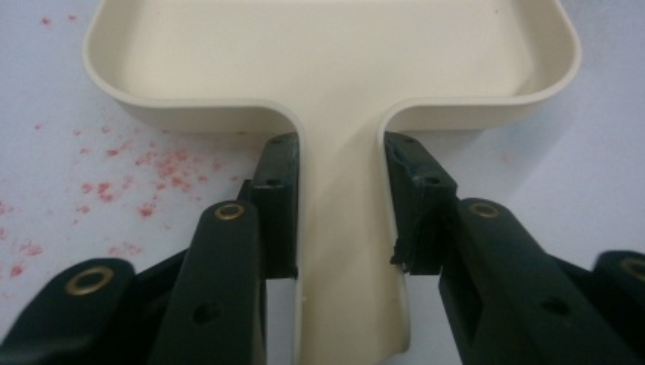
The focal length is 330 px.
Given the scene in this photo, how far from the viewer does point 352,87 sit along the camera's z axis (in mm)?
118

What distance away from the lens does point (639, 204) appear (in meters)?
0.135

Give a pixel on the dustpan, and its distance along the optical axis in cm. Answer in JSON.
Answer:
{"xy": [335, 69], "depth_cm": 12.2}

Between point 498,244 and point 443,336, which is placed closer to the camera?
point 498,244

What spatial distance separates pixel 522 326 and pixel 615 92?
0.157 m

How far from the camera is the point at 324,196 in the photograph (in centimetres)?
10.5

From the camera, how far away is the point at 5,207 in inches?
5.27

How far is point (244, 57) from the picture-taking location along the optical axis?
0.408 feet

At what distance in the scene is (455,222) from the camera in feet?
0.224

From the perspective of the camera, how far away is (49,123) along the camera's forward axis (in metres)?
0.142

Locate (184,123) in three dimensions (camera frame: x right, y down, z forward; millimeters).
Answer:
(-44, -19, 104)

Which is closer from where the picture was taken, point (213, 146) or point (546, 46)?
point (546, 46)

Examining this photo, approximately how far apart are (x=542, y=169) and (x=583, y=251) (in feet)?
0.117

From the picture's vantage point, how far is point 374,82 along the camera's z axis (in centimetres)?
11.9

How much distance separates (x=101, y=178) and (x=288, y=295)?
92 mm

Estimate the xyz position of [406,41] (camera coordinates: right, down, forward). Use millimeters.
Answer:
(32, -54, 127)

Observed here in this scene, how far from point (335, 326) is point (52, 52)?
0.563 ft

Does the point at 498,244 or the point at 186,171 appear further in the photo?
the point at 186,171
